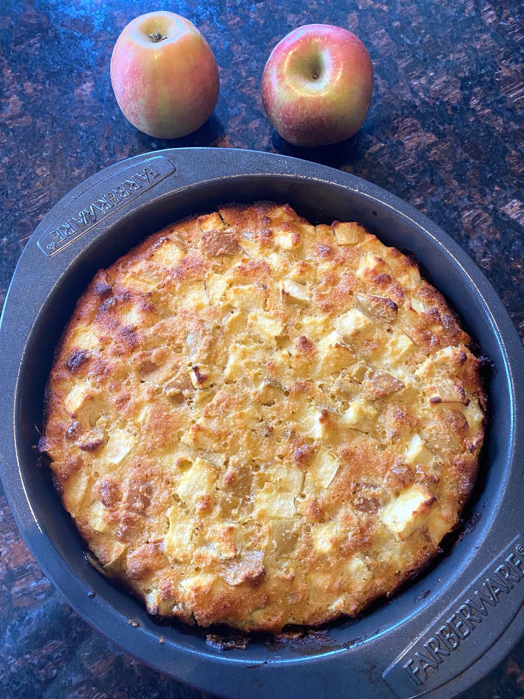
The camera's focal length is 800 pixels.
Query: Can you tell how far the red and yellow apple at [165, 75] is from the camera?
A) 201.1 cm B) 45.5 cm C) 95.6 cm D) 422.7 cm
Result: B
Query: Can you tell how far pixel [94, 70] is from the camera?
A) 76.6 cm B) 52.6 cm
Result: B
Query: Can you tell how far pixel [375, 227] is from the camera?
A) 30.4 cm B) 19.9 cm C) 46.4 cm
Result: C
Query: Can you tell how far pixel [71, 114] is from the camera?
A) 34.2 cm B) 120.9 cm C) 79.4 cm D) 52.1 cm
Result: D
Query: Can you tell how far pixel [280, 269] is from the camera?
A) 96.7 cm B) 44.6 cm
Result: B
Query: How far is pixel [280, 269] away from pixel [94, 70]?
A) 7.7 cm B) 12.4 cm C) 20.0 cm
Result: C
